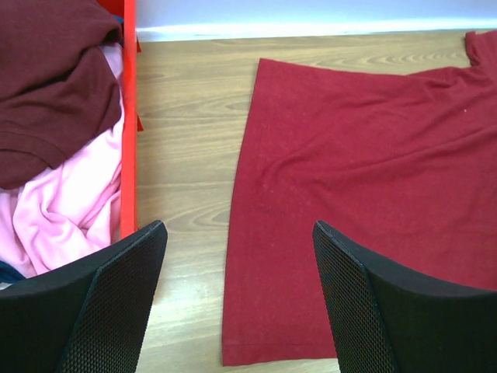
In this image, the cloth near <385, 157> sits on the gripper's right.
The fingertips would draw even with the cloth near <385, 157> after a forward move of 23.6 centimeters.
